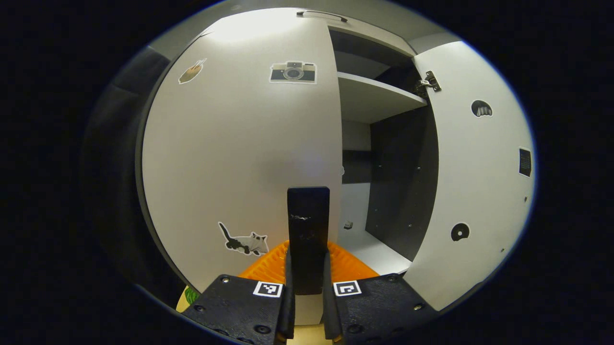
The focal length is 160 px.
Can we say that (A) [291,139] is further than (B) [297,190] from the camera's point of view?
Yes

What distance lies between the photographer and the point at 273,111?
13.5 centimetres

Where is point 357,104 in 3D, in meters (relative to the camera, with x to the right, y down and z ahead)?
(0.113, -0.177, 0.298)

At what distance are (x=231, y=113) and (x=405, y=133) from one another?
0.363 metres

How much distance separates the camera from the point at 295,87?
13.6 cm

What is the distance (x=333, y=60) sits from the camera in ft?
0.455

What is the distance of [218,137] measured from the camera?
12.8 cm

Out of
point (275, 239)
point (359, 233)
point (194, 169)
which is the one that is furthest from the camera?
point (359, 233)

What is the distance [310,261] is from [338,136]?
137mm

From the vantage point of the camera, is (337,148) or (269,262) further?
(337,148)

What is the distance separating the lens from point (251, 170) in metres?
0.137

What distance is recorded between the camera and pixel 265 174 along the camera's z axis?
0.140 m

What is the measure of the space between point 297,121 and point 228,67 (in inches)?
4.73

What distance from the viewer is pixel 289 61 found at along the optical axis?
13.1cm

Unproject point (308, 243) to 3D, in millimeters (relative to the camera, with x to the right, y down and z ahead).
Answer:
(2, 63, 112)

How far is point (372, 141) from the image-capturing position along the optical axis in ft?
1.476

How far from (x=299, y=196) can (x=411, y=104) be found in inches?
12.81

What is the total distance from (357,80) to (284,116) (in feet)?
0.522

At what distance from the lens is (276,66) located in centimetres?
13.0

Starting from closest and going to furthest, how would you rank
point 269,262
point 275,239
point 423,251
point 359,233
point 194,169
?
point 269,262, point 194,169, point 275,239, point 423,251, point 359,233

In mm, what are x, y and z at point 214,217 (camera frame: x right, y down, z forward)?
(-96, 52, 134)

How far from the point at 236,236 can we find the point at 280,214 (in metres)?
0.058

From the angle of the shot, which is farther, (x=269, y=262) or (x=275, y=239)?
(x=275, y=239)
